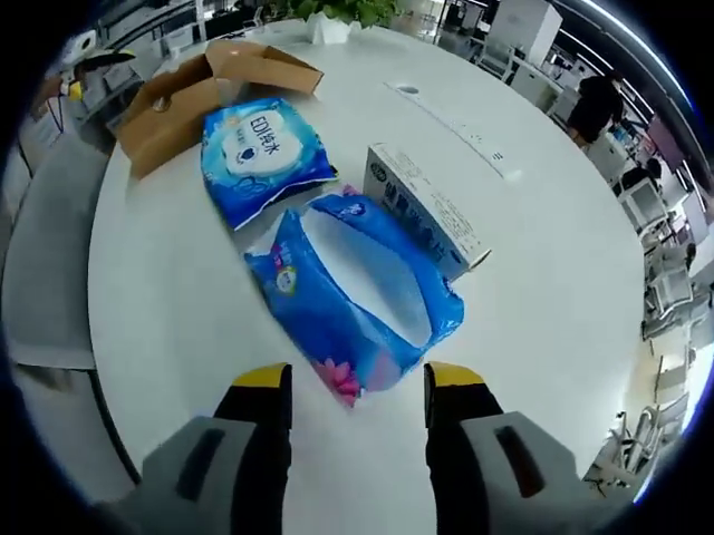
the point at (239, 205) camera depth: 16.7 centimetres
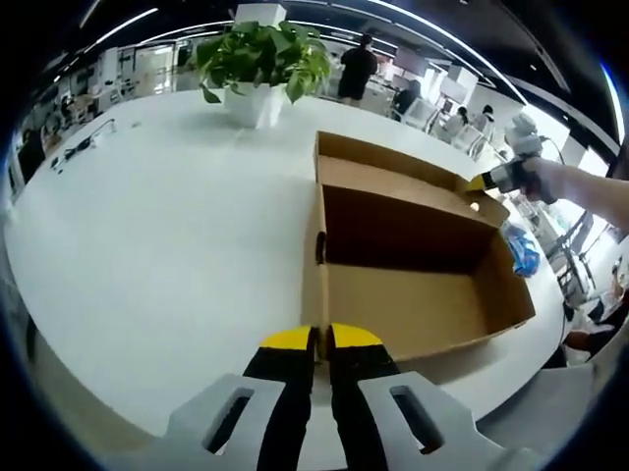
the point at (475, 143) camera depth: 237.2 centimetres
